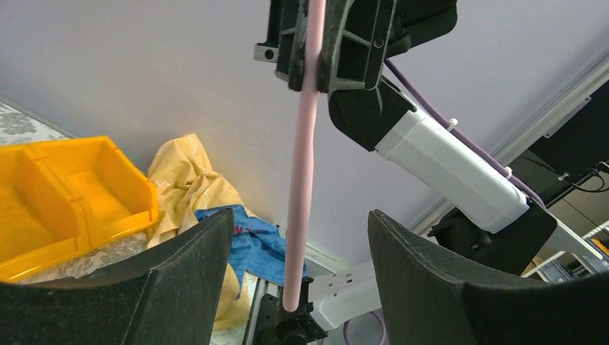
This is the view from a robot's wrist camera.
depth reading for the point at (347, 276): 43.7 centimetres
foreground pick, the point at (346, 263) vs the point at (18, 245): The point at (18, 245)
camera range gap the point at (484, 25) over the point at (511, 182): 21.7 centimetres
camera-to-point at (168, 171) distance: 58.1 centimetres
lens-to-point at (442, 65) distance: 58.3 centimetres
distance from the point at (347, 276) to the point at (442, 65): 43.0 centimetres
